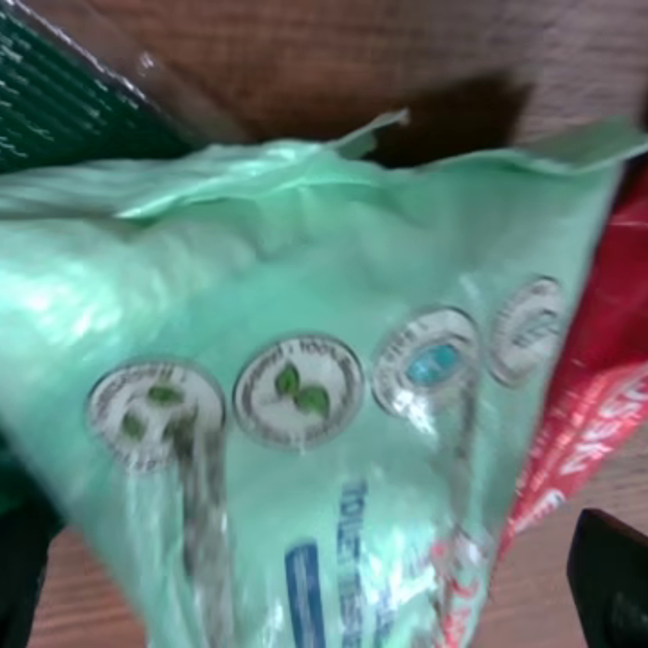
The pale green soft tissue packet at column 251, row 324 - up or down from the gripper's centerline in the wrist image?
up
